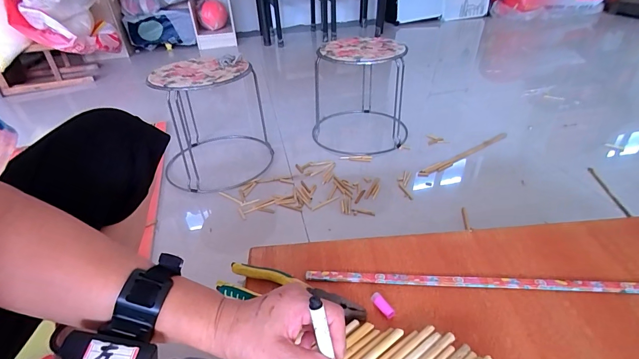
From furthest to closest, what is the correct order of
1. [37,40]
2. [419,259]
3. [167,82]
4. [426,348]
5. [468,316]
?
1. [37,40]
2. [167,82]
3. [419,259]
4. [468,316]
5. [426,348]

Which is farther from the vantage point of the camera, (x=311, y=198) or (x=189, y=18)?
(x=189, y=18)

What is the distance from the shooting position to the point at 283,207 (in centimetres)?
95.0

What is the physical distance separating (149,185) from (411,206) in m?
0.695

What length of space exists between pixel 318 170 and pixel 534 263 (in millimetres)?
728

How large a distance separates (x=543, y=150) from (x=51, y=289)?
2.037 metres

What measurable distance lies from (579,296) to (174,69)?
1.065m

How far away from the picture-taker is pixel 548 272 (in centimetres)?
43.8

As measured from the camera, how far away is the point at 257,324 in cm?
28.8

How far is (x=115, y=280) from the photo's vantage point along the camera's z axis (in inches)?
11.34

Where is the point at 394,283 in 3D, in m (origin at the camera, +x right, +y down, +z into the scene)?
(0.098, 0.136, 0.440)

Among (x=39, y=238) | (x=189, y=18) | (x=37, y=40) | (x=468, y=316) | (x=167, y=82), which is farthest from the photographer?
(x=189, y=18)

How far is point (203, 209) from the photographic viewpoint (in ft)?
3.118

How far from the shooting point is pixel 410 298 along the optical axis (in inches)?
16.62

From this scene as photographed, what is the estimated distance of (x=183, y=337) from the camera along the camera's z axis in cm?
29.1

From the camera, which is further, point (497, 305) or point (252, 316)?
point (497, 305)

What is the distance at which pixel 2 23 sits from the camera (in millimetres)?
1637

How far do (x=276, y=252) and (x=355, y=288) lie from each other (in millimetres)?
132

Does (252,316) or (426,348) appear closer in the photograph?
(252,316)

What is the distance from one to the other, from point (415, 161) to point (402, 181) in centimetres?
20.3

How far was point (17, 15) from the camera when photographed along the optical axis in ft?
5.345

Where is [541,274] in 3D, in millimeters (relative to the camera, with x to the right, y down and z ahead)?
(288, 123, 437)

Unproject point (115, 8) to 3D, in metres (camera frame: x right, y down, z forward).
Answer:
(-1.389, -1.164, 2.289)
